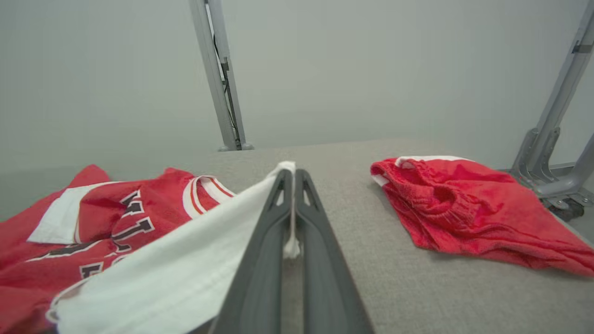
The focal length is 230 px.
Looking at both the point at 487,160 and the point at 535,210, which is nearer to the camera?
the point at 535,210

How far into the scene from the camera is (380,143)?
414 mm

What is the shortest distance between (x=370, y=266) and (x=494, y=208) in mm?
123

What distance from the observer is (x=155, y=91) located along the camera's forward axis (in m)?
0.649

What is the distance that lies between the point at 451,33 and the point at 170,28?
2.472 feet

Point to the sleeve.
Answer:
(185, 273)

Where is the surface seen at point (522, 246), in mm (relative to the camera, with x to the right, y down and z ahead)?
(188, 68, 180)

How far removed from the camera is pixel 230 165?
14.77 inches

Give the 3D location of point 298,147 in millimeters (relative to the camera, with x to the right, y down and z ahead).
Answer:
(4, -30, 411)

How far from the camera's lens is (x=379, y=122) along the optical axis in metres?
0.723

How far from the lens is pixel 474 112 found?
28.33 inches

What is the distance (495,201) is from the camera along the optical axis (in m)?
0.206

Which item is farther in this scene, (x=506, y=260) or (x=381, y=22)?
(x=381, y=22)

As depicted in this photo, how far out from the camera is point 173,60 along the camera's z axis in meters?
0.617

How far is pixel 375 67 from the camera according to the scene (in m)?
0.647

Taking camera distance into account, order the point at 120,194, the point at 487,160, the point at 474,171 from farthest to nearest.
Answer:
the point at 487,160, the point at 474,171, the point at 120,194

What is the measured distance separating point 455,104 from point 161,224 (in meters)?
0.837

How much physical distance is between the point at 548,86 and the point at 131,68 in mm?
1260
